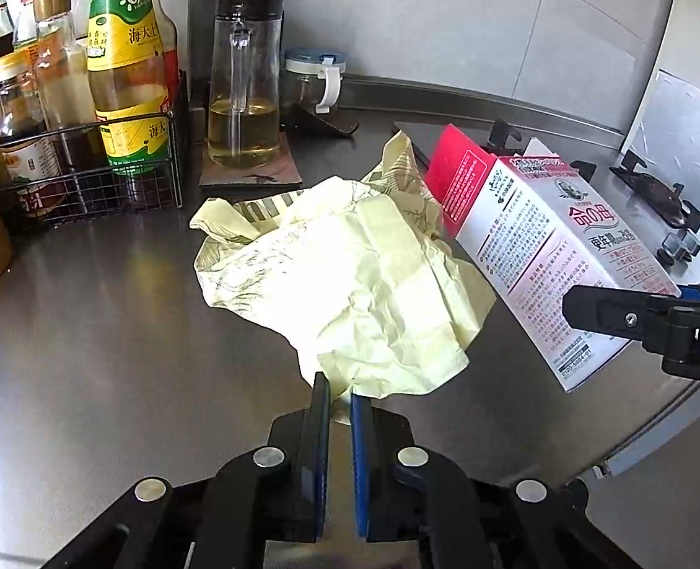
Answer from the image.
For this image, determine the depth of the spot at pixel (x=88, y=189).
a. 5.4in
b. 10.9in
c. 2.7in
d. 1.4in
b. 10.9in
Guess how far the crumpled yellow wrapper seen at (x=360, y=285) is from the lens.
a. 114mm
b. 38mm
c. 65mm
a. 114mm
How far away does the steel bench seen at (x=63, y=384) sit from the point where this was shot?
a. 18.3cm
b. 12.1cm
a. 18.3cm
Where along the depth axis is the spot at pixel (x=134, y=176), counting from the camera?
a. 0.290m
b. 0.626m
a. 0.290m
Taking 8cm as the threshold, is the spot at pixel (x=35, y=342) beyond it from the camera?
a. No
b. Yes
b. Yes
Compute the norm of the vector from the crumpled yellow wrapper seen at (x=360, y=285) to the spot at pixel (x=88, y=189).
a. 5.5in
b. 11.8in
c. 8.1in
b. 11.8in
